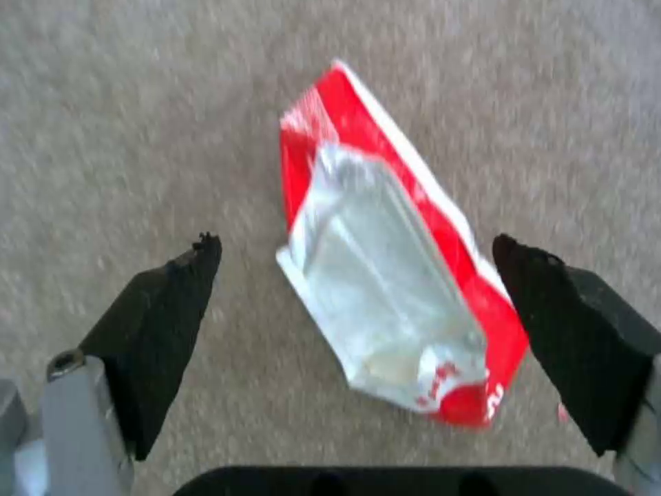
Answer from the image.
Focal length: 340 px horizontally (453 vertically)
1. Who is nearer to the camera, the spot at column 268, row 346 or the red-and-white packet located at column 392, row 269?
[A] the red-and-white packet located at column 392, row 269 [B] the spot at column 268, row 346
[A]
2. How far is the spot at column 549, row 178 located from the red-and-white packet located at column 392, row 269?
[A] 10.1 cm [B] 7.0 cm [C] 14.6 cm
[C]
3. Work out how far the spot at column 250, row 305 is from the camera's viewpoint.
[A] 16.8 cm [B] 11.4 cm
[A]
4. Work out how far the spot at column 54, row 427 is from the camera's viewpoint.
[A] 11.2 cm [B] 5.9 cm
[B]
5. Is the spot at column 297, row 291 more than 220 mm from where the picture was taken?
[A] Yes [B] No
[B]
